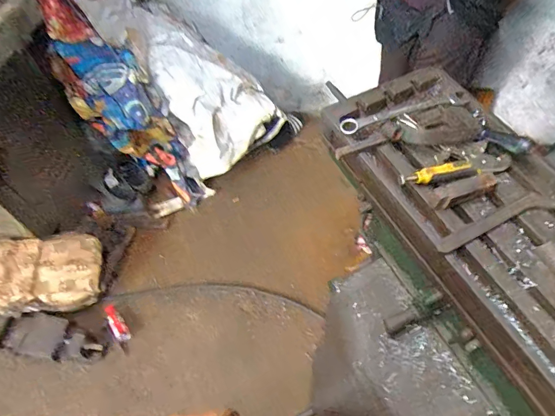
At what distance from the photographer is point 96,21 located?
144.9cm

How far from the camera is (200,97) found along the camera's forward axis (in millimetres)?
1429

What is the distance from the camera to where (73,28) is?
145.6 centimetres

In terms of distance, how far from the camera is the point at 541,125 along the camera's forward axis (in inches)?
69.57

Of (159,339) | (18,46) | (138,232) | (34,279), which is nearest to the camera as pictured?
(18,46)

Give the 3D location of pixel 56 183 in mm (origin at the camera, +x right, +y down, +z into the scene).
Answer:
(-880, -97, 1559)

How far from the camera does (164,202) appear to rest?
5.464 feet

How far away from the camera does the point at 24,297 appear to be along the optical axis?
1.334 metres

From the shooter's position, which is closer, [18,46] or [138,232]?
[18,46]

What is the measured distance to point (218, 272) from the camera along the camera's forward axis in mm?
1582

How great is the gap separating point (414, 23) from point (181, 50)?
30.19 inches

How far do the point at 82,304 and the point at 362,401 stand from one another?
1.126m

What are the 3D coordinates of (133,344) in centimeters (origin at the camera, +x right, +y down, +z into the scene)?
(-53.2, 50.7, 144.3)

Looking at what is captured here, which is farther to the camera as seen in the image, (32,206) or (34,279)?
(32,206)

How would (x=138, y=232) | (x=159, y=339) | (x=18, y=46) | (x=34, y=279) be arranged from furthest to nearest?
1. (x=138, y=232)
2. (x=159, y=339)
3. (x=34, y=279)
4. (x=18, y=46)

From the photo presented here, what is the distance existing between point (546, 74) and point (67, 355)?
2154 mm

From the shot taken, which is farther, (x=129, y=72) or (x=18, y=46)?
(x=129, y=72)

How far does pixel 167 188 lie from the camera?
1.673 meters

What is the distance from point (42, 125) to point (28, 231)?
41.9 cm

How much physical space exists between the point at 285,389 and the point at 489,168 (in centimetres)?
111.5

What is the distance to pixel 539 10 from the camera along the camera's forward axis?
140.4 cm

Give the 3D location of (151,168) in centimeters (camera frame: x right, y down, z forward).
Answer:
(-53.3, -16.7, 164.7)

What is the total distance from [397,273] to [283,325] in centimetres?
86.1
